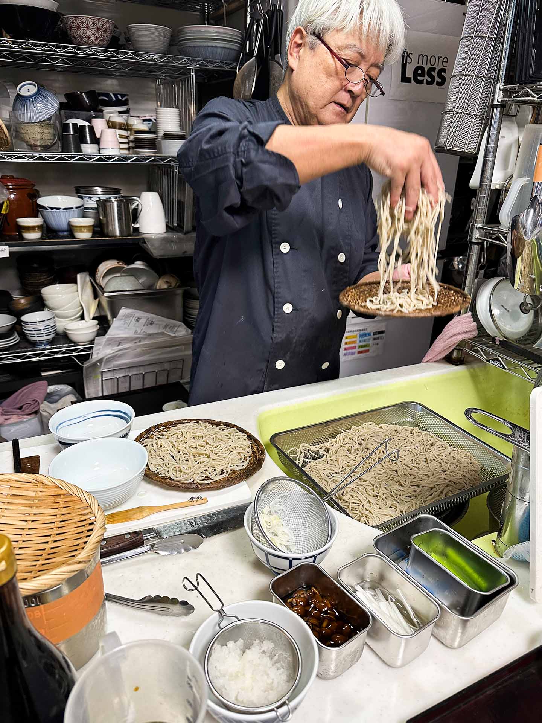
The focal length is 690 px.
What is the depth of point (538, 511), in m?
0.89
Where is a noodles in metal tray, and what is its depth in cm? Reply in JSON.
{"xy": [391, 477], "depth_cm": 131.2}
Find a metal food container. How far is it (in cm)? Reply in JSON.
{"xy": [448, 619], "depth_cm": 84.5}
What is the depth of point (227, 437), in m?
1.21
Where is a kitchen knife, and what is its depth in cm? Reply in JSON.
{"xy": [172, 535], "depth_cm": 100.3}
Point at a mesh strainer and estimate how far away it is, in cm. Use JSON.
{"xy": [304, 508], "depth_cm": 103.6}
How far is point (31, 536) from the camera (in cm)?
72.0
